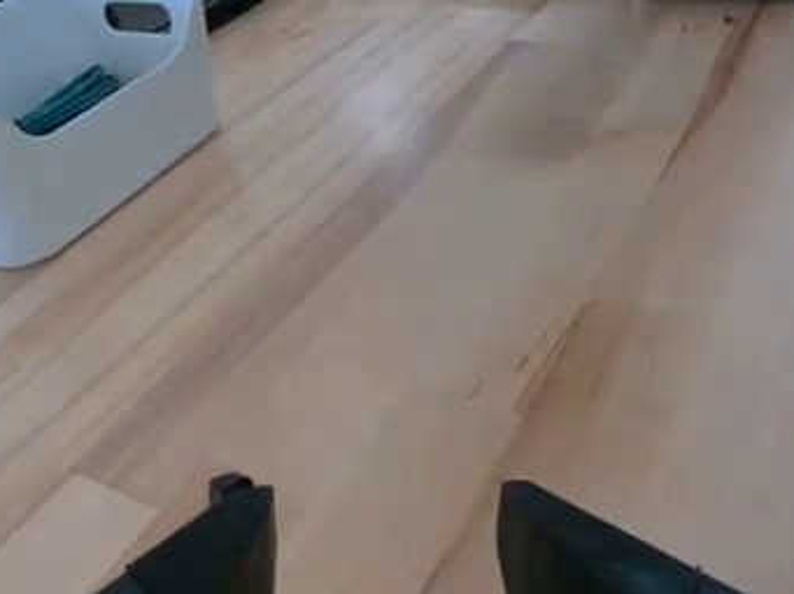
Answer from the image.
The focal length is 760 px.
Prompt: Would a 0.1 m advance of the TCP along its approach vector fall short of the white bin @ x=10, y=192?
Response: Yes

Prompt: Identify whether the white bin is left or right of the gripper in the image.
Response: Left

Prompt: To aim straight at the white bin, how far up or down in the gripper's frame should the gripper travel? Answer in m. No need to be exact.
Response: Up: 0.02 m

